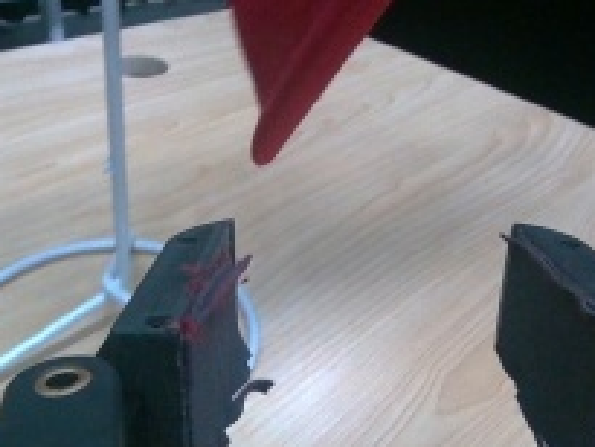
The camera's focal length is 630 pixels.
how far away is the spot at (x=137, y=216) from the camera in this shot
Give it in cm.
I'd say 36.9 cm.
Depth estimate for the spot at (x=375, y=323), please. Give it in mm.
Depth: 315 mm.
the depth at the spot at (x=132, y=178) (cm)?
Estimated at 40.4 cm.
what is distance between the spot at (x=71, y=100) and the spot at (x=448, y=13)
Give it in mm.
Looks like 1195 mm.
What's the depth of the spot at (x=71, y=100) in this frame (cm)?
Looks like 48.4 cm.
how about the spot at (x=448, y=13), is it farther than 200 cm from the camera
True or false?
False.
